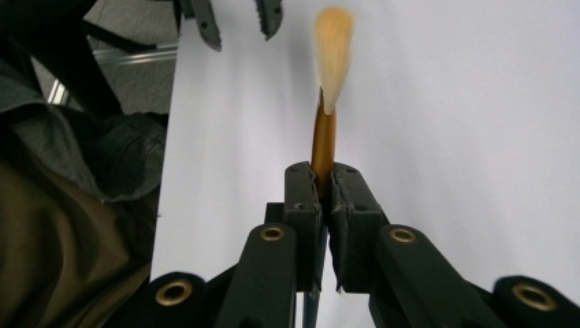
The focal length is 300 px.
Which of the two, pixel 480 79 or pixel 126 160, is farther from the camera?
pixel 126 160

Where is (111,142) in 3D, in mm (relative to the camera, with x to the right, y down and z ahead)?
(-203, -26, 338)

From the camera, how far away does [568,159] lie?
219mm

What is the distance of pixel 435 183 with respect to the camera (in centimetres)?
22.1

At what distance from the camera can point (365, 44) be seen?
0.288 meters

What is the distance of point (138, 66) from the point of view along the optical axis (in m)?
1.186

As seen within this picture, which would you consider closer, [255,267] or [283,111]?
[255,267]

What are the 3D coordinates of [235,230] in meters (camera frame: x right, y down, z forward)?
(-0.039, 0.048, 0.220)

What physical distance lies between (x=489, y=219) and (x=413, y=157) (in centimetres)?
6.6

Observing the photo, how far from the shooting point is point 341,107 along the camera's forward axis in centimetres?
25.9

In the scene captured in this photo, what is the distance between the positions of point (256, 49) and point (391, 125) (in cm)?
15.3

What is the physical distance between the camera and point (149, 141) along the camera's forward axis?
339 mm

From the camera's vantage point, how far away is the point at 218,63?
0.295 meters

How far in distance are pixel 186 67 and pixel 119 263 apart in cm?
21.1

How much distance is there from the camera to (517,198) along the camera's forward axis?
0.210m

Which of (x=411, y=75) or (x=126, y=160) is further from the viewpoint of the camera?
(x=126, y=160)

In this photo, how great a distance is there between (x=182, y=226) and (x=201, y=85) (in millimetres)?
137

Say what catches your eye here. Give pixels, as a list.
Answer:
- brush [331, 64]
